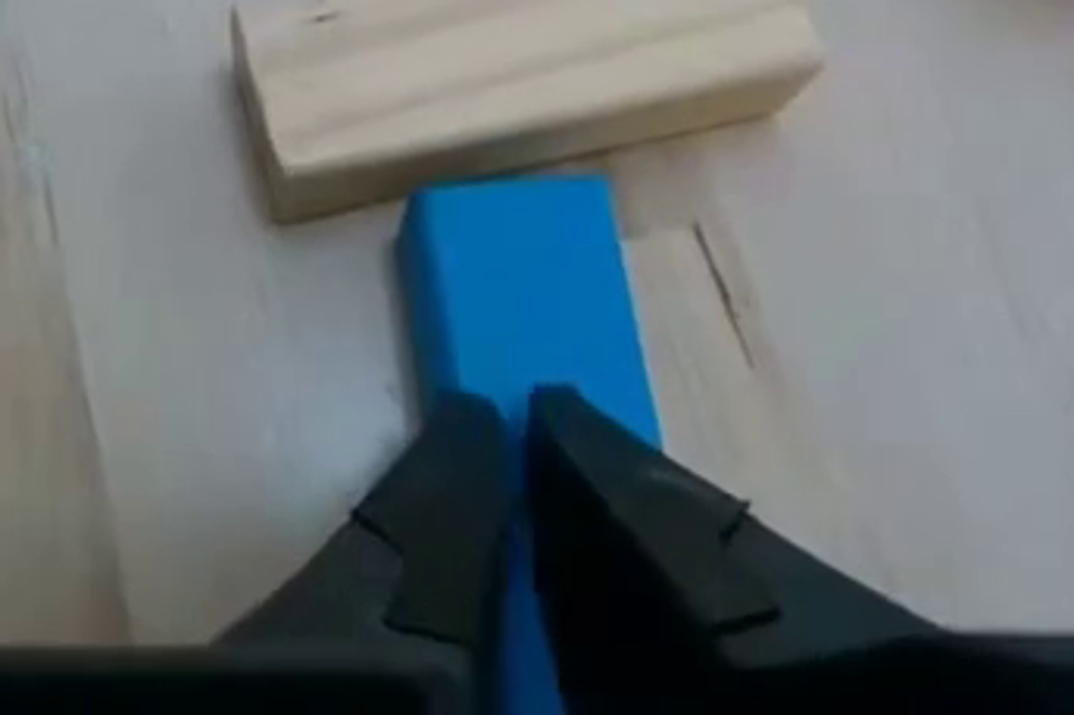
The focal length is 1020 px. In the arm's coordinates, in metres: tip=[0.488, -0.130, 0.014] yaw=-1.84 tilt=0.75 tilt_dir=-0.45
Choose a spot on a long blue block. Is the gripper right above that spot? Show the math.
Long blue block: at (510, 254)
Spot straight below the gripper: (493, 459)
Offset right in the image ≈ -0.002 m
Offset up in the image ≈ 0.019 m
Image right, in the arm's axes = (cos(yaw), sin(yaw)) = (cos(-1.84), sin(-1.84)) = (-0.266, -0.964)
Image up, in the arm's axes = (-sin(yaw), cos(yaw)) = (0.964, -0.266)
Move = offset right * image right + offset up * image up = -0.002 * (-0.266, -0.964) + 0.019 * (0.964, -0.266) = (0.019, -0.003) m
Target = tip + move = (0.488, -0.130) + (0.019, -0.003) = (0.507, -0.133) m
Distance to move = sqrt(0.019^2 + (-0.003)^2) = 0.019 m
Lined up (within 0.02 m)? 0.019 < 0.02, so yes
